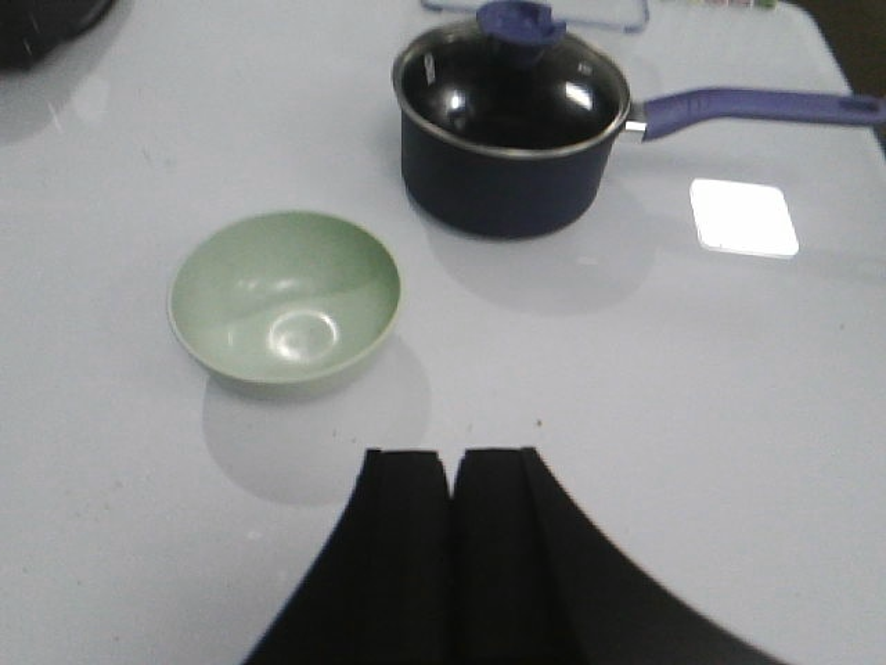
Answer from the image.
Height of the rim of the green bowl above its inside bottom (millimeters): 51
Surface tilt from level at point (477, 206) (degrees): 85
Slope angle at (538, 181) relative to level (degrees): 84
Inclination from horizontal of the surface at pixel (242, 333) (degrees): 0
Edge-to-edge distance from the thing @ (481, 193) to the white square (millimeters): 91
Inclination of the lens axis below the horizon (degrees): 52
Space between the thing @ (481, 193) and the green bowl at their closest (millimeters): 76
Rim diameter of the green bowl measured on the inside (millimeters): 129
